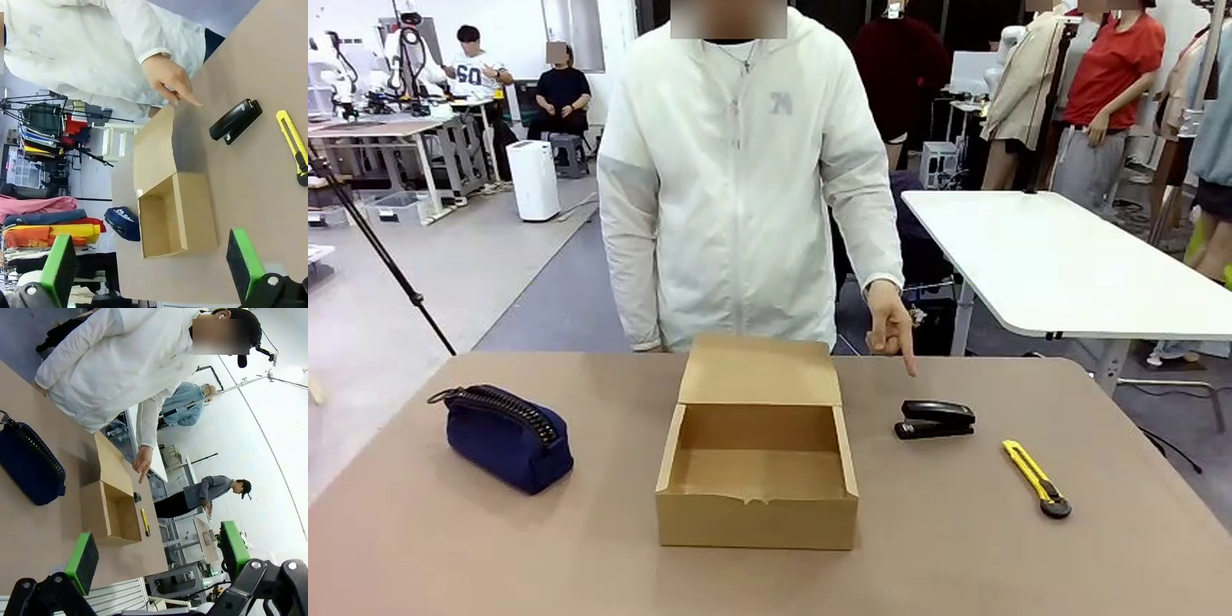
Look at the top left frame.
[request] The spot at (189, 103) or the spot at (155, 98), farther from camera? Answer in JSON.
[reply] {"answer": "spot at (155, 98)"}
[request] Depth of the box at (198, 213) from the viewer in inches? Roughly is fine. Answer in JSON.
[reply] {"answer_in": 26}
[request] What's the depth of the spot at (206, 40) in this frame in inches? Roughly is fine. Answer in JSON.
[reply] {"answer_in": 36}
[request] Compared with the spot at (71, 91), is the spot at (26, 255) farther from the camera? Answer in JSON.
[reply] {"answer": true}
